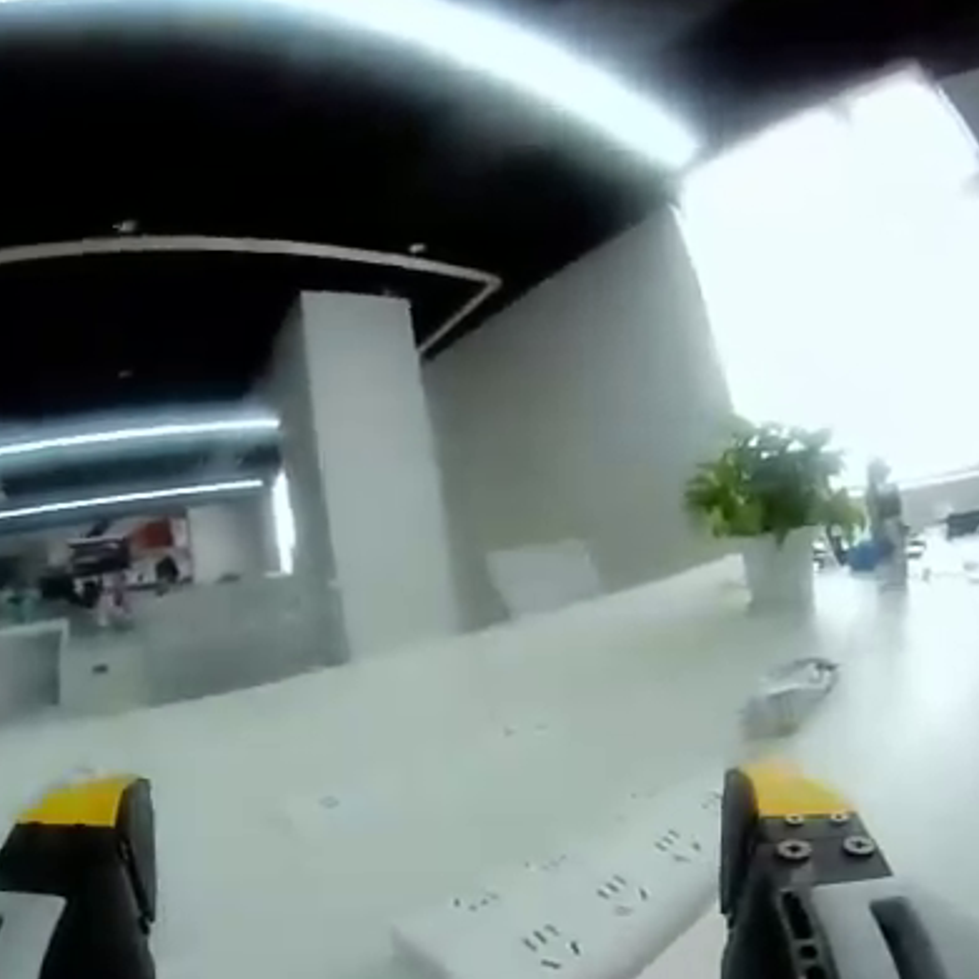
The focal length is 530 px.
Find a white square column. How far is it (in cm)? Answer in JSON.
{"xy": [344, 389], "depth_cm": 283.6}
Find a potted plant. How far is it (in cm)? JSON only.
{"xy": [767, 494], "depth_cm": 75.2}
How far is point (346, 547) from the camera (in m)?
2.772
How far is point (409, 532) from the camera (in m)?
2.955
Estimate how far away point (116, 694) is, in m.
1.618
